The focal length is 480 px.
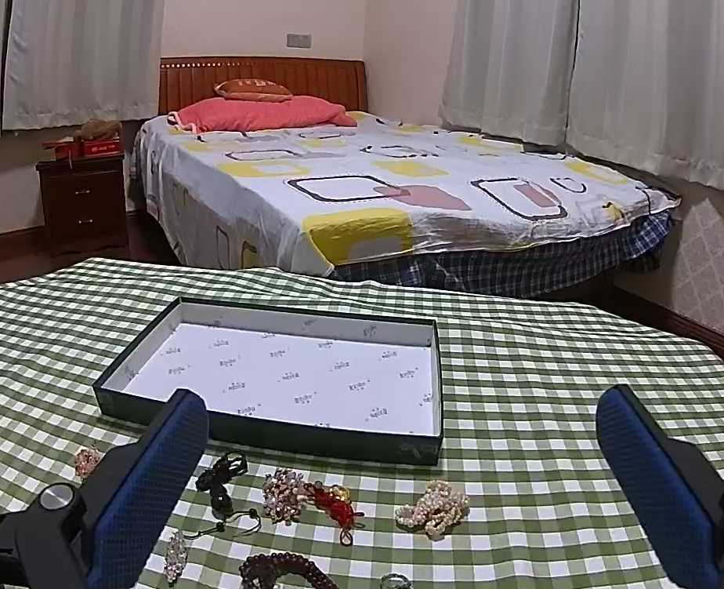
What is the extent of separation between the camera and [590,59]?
1604mm

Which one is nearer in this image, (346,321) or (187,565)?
(187,565)

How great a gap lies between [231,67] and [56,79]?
1.04 m

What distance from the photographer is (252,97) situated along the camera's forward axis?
91.39 inches

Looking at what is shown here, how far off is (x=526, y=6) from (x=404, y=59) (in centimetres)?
105.5

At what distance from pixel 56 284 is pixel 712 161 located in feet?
6.15

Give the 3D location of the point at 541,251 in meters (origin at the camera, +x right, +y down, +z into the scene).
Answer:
(0.443, -0.104, 1.132)

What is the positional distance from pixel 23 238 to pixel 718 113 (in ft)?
10.77

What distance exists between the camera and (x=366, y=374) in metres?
0.52

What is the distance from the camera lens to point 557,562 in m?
0.29

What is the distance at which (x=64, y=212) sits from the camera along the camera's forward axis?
6.640 ft

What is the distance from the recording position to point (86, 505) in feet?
0.23

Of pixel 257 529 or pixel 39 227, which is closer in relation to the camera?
pixel 257 529

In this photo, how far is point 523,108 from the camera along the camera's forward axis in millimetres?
1916

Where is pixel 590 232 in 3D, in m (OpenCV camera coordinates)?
(0.638, -0.168, 1.232)

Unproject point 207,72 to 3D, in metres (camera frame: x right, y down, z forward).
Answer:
(-0.911, -1.251, 2.451)

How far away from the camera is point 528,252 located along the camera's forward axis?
1.11 metres

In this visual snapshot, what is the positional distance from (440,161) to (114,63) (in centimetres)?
189.4

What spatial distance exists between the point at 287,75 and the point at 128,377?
2687mm

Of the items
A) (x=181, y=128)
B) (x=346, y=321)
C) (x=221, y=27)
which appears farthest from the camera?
(x=221, y=27)

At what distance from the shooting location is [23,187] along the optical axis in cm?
212.7

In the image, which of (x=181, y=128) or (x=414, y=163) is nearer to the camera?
(x=414, y=163)

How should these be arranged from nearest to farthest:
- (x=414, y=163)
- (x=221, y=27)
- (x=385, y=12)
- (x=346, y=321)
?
(x=346, y=321)
(x=414, y=163)
(x=221, y=27)
(x=385, y=12)
